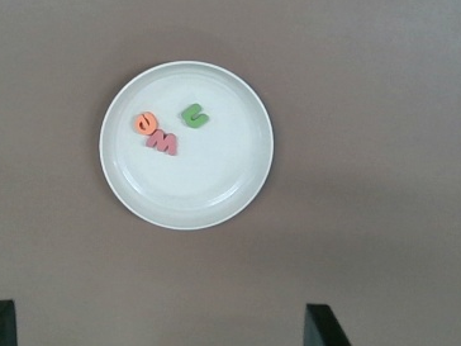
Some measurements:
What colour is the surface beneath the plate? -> Greyish brown
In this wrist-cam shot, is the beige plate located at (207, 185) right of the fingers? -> yes
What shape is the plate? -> The plate is round.
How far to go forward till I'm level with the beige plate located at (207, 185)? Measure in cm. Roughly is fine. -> 42 centimetres
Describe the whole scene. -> A pale plate sits on a plain, flat surface with three small, colourful letter-like pieces on it. One piece is orange, one is pink and one is green. Dark gripper tips show at the bottom edge of the photo.
